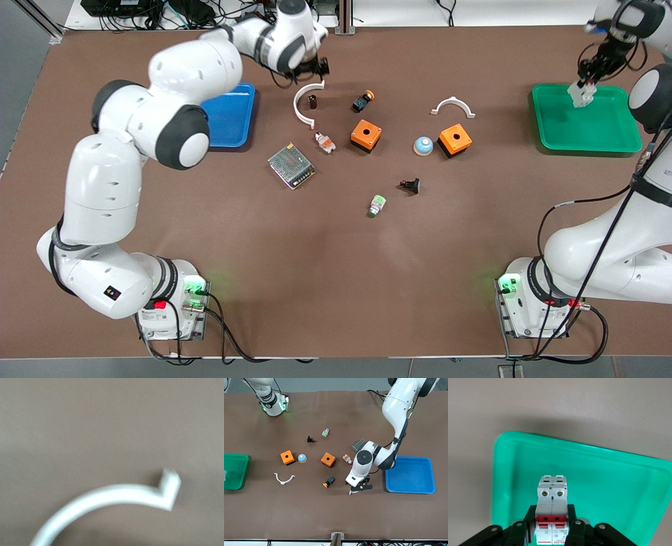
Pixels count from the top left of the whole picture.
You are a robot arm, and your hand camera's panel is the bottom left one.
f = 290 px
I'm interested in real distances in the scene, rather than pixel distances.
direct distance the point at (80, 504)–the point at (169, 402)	10.7 centimeters.
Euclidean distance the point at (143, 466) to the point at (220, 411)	7.7 centimeters.
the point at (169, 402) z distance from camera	23.2 centimeters.
